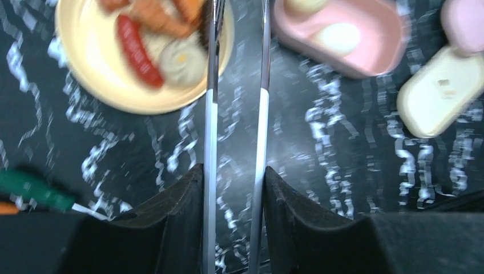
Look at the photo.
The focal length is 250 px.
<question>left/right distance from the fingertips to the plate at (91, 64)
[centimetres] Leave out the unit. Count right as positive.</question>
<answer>-17.7</answer>
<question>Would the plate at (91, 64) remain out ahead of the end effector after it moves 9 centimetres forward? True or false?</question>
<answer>true</answer>
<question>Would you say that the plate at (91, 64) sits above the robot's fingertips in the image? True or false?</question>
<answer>true</answer>
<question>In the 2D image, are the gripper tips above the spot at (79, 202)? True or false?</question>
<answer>true</answer>
